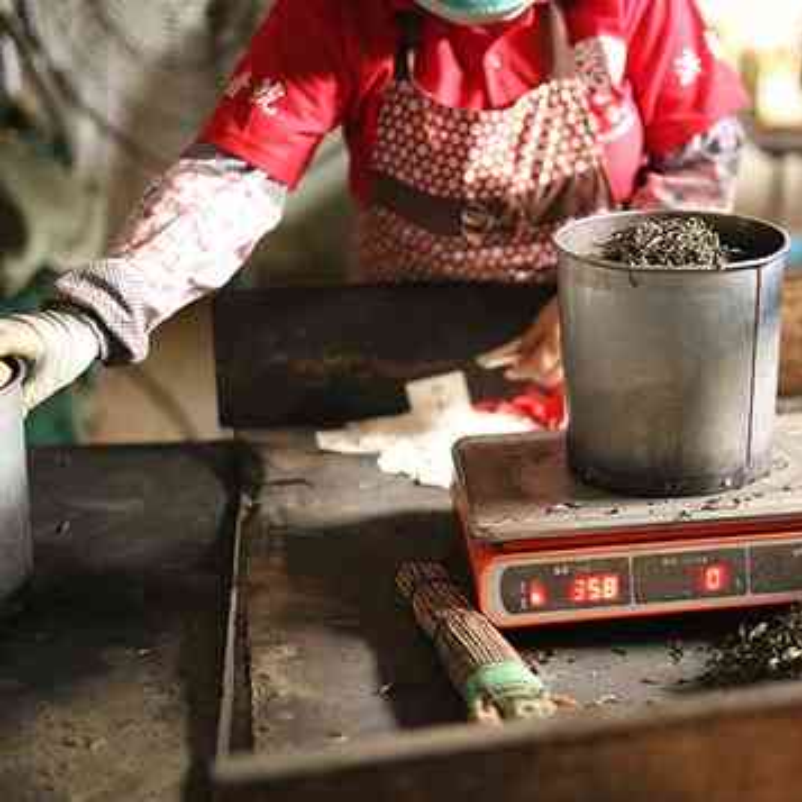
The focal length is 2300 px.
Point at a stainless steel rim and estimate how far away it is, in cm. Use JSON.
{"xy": [675, 214], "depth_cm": 185.0}
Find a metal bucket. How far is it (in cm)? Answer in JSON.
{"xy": [670, 360], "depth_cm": 172.8}
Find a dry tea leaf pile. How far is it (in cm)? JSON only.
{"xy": [668, 245], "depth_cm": 177.0}
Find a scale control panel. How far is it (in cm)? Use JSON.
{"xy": [681, 576], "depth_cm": 173.8}
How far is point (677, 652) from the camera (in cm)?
174.6
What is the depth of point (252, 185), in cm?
203.6
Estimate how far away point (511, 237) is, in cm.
221.6
